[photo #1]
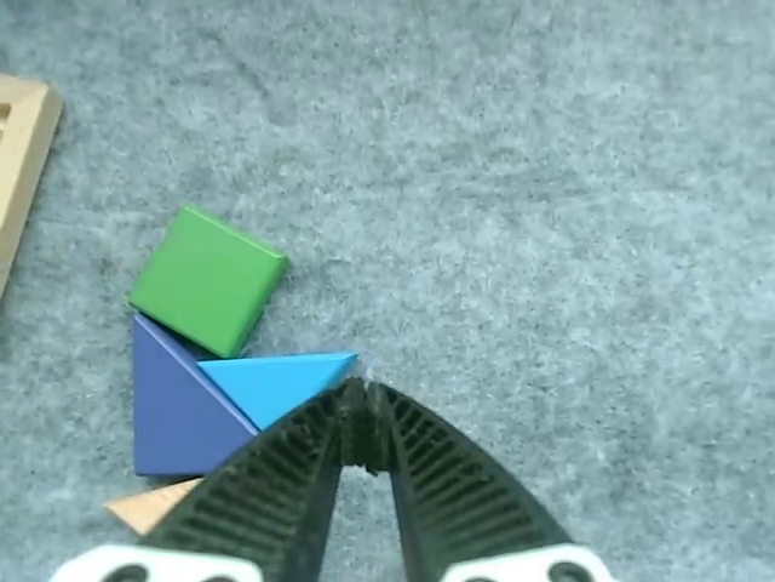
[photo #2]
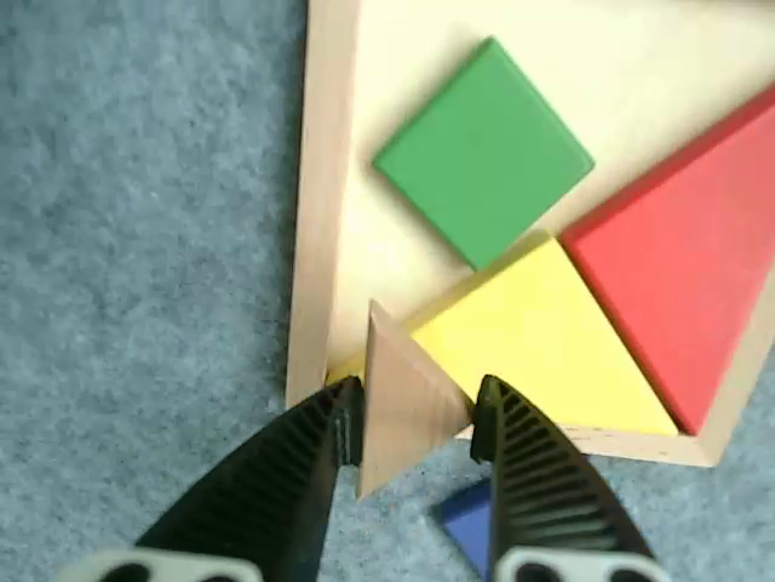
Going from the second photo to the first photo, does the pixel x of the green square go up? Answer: No
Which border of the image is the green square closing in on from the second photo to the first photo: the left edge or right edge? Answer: Left edge
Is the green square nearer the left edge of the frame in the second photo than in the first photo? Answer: No
